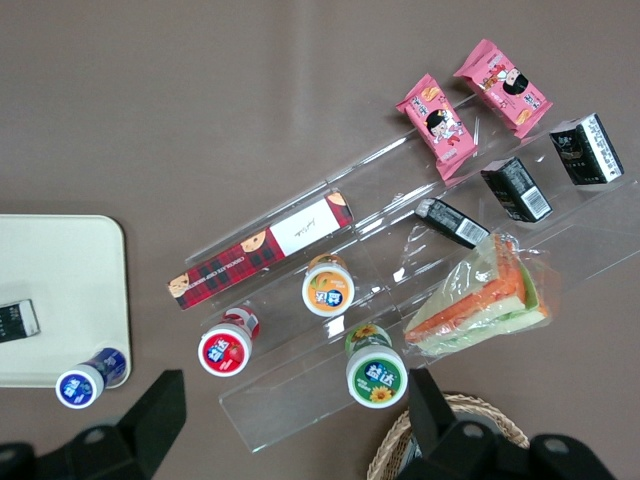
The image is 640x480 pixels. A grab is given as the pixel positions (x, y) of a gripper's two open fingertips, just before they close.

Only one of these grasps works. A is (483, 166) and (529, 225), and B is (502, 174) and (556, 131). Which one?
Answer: A

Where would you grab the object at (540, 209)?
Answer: [[480, 191], [548, 196]]

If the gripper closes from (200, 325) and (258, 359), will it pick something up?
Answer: Yes

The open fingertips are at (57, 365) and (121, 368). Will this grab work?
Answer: Yes

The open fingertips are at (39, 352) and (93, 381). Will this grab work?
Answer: No

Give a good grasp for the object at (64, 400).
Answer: [[70, 359], [106, 399]]

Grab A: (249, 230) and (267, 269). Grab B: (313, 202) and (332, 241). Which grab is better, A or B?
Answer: A

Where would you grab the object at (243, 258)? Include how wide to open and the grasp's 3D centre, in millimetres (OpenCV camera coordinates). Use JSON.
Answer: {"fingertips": [[249, 225], [274, 269]], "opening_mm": 64, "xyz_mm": [-78, 9, 486]}

